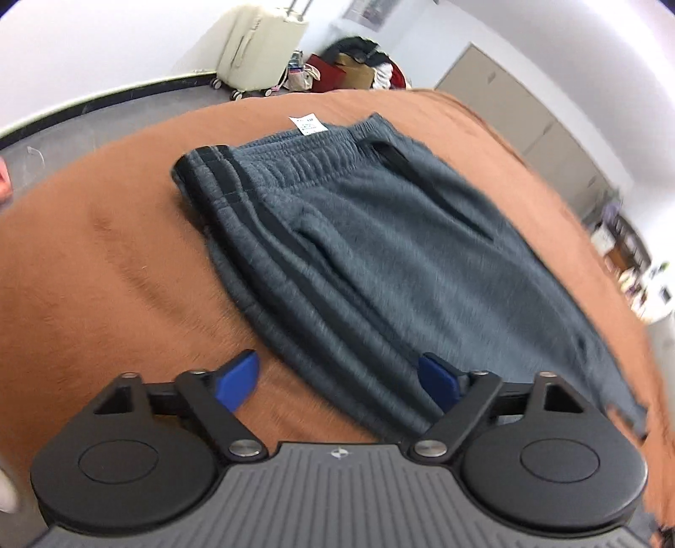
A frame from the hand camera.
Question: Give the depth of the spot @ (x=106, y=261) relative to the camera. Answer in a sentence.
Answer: The camera is 0.136 m from the spot @ (x=106, y=261).

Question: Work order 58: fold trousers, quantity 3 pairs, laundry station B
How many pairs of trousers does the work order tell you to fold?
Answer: The work order says to fold 3 pairs of trousers.

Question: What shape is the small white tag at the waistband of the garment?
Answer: The small white tag is roughly rectangular.

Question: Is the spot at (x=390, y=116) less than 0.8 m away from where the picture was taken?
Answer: yes

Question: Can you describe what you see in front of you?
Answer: My gripper is held over a dark grey garment with black stripes, laid out on an orange-brown cloth surface, with a pale suitcase and a pile of belongings by the wall behind it.

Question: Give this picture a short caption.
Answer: Gripper above striped trousers on orange-brown fabric

